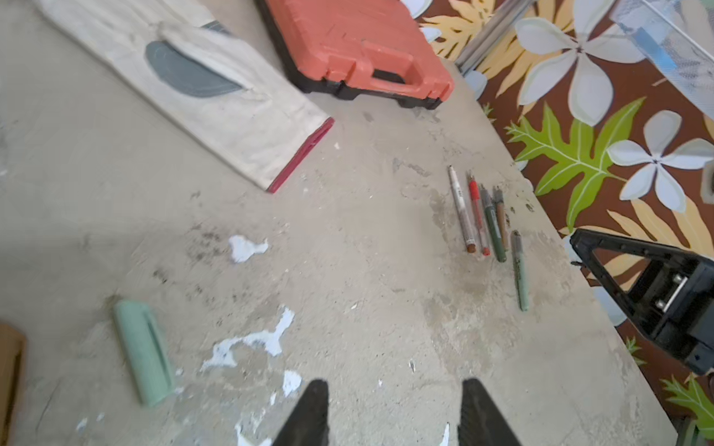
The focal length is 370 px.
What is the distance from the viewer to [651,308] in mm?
250

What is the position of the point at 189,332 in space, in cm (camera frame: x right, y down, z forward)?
(-10.3, 6.3, 25.3)

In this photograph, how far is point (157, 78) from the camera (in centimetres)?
31.3

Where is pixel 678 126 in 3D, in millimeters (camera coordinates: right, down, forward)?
(506, -142, 525)

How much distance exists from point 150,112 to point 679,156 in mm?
706

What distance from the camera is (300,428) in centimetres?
8.1

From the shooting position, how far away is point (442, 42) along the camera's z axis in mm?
739

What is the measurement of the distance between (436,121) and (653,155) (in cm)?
36.3

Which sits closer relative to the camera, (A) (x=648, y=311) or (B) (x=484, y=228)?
(A) (x=648, y=311)

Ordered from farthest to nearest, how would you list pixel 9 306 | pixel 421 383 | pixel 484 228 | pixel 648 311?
pixel 484 228 > pixel 421 383 > pixel 648 311 > pixel 9 306

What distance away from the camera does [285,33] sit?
404 millimetres

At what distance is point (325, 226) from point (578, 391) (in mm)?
363

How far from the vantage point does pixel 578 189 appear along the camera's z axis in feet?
2.15

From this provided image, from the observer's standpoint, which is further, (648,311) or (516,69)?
(516,69)

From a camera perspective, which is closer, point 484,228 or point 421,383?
point 421,383

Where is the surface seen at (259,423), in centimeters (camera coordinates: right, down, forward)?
(-5.9, 11.6, 24.9)

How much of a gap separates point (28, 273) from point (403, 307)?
263mm

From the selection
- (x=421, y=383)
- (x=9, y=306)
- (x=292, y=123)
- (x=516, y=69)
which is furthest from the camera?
(x=516, y=69)

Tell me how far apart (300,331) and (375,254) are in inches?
4.26

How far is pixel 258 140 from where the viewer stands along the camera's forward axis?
13.43 inches

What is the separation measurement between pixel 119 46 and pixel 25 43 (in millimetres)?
55

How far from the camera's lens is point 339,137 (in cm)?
42.2

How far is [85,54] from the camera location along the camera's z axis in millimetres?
304
